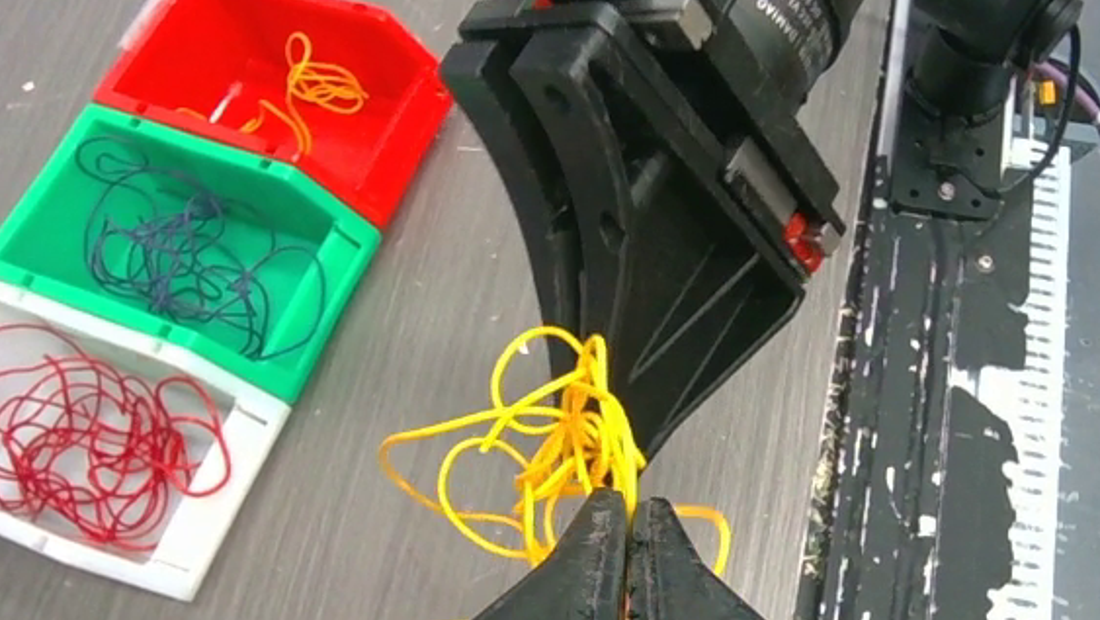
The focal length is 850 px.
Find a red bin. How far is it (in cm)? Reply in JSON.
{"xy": [237, 28], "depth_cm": 56.9}
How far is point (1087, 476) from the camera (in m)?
0.495
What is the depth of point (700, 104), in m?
0.200
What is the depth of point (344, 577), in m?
0.486
